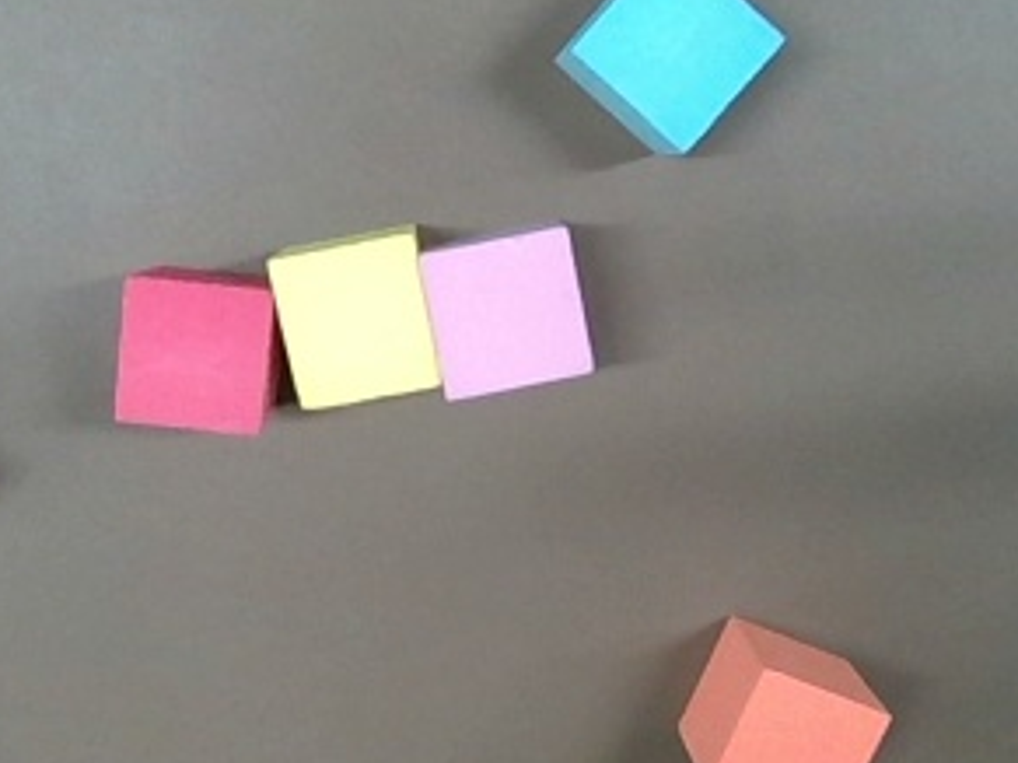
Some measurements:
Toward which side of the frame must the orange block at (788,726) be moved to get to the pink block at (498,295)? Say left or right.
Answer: Left
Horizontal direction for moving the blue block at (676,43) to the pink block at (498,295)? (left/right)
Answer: Left
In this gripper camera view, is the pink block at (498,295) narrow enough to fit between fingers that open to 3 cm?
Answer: No
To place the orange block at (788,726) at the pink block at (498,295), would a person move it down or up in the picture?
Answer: Up
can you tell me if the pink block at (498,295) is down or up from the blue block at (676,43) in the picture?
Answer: Down
